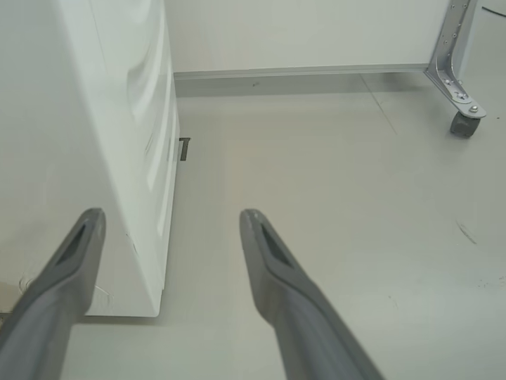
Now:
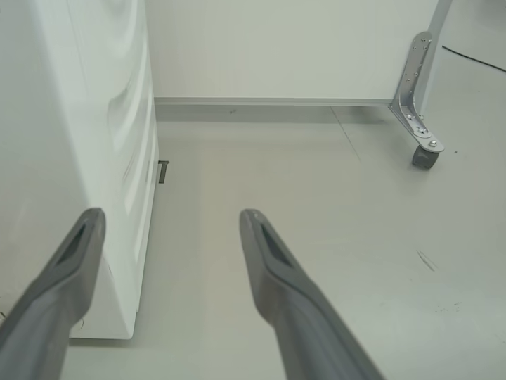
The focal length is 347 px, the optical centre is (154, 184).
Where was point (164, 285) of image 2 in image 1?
[188, 263]
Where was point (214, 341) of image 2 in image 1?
[242, 319]
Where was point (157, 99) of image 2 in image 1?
[177, 74]
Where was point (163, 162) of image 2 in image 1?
[184, 139]
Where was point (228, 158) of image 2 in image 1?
[251, 132]
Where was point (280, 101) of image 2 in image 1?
[307, 70]
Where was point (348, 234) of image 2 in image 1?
[382, 208]
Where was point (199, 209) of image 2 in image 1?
[223, 185]
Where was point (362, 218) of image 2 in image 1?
[397, 191]
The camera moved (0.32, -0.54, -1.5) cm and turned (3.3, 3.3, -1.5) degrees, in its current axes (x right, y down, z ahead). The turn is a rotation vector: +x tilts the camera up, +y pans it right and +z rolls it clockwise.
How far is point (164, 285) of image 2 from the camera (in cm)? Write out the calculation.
Same point in image 1: (188, 263)
Lens distortion: small
With the camera's turn undone = (188, 263) rotated by (-3.3, -3.3, 1.5) degrees = (166, 285)
Parallax in x = 166 - 164 = 2 px, too small to triangulate
Estimated depth: about 52.4 cm
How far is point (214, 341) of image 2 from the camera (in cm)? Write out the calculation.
Same point in image 1: (242, 319)
Lens distortion: small
With the camera's turn undone = (242, 319) rotated by (-3.3, -3.3, 1.5) degrees = (219, 343)
Parallax in x = 219 - 214 = 5 px, too small to triangulate
Estimated depth: about 45.3 cm
